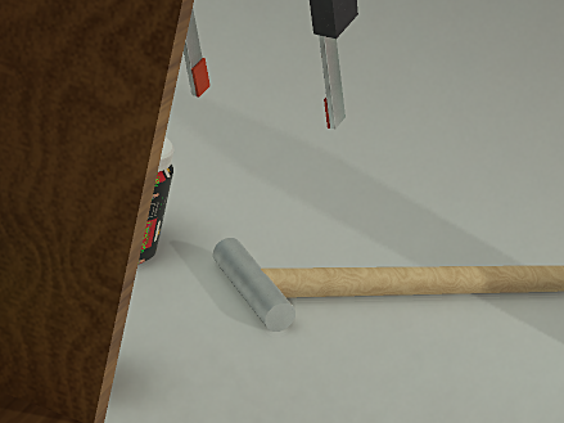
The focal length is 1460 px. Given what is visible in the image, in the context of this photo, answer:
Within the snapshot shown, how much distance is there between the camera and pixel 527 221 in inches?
59.49

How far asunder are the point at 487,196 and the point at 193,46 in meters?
0.787

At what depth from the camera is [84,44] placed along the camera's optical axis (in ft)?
1.652

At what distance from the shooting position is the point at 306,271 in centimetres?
122.8

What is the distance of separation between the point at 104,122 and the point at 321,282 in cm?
73.1

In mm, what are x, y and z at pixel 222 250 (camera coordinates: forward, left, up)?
(1240, 50, -32)

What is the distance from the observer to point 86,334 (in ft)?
1.779

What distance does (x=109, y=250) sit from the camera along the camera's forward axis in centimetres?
52.7

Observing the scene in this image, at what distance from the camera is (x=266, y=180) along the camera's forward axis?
4.762 ft

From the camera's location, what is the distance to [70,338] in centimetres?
54.5

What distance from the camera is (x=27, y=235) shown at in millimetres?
536

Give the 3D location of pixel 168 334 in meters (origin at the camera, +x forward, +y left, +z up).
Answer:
(1.133, 0.087, -0.095)

